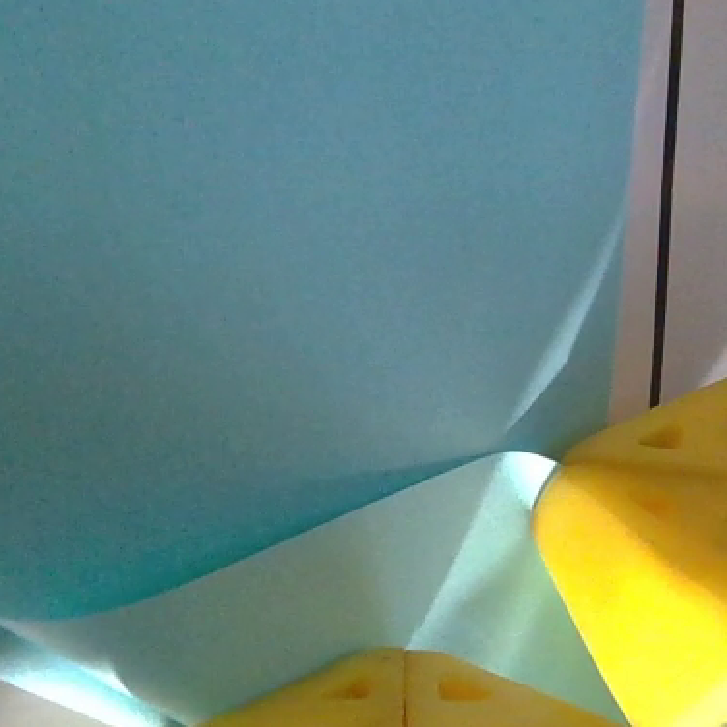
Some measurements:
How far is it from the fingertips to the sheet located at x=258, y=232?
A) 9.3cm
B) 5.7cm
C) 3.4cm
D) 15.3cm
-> B
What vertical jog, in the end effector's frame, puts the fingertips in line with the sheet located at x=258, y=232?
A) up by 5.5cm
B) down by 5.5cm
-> A
